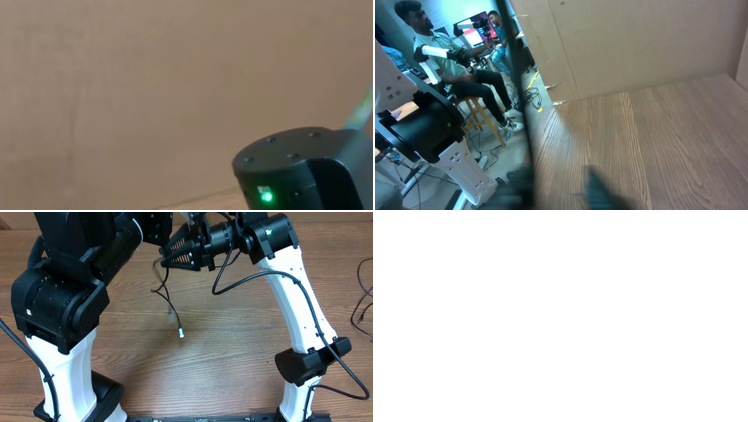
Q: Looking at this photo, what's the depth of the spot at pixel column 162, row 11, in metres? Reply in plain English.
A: Looks like 0.559 metres.
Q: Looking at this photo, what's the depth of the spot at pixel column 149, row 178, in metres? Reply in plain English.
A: Looks like 0.770 metres.
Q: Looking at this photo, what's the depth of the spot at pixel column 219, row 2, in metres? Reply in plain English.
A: Looks like 0.602 metres.
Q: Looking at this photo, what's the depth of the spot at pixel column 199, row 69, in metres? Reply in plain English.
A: Looks like 0.665 metres.
